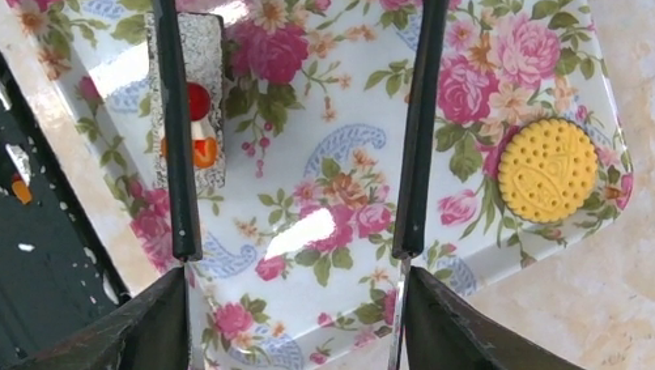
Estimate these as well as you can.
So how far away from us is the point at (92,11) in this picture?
22.2 centimeters
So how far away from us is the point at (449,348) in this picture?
10.1 centimeters
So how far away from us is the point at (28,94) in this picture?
22.6 centimeters
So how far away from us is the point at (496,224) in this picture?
27.1 centimeters
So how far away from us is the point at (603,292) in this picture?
29.3 centimeters
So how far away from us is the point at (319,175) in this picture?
25.1 centimeters
